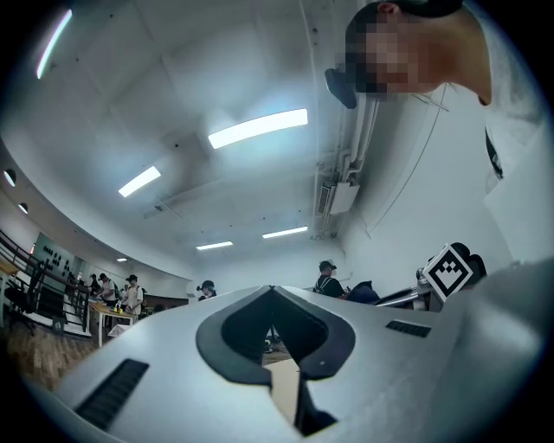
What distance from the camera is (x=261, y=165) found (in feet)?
8.363

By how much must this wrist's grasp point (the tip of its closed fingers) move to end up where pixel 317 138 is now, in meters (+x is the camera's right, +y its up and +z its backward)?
(0.592, 1.232, -1.523)

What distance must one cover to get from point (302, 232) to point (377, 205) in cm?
271.3

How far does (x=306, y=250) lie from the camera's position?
4.562 meters

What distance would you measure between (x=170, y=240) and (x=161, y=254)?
2.023 feet

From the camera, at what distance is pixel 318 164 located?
1861 millimetres

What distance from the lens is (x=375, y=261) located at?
2458 mm

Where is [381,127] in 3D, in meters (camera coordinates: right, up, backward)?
(1.682, 1.488, -1.454)

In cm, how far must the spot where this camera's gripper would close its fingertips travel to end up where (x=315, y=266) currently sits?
459.7

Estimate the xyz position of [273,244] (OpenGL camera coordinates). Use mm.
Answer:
(-80, -887, -4902)

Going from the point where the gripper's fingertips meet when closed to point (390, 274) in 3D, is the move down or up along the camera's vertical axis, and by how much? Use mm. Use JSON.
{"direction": "down", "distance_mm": 996}

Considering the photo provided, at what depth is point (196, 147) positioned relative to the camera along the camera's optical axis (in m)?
2.036

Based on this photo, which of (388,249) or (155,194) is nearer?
(388,249)

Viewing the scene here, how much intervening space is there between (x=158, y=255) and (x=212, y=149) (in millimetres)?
3614

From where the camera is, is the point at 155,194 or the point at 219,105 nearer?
the point at 219,105

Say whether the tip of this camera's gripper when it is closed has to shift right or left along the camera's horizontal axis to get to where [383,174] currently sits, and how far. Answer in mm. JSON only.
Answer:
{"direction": "right", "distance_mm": 1845}

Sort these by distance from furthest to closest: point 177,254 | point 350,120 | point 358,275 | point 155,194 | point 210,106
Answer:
point 177,254
point 358,275
point 155,194
point 350,120
point 210,106

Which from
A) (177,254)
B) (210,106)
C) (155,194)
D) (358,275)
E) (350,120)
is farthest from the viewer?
(177,254)

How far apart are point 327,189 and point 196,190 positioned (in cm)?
279.1

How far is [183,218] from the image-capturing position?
126.70 inches

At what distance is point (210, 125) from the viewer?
178.2cm

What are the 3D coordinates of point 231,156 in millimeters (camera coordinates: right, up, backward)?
(-844, 1263, -2304)

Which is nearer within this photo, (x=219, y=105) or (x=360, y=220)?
(x=219, y=105)

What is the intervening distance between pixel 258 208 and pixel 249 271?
7.880 ft

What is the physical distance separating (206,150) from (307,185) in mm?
2306

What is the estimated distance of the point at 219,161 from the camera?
234.5cm

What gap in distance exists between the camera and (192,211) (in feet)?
10.420
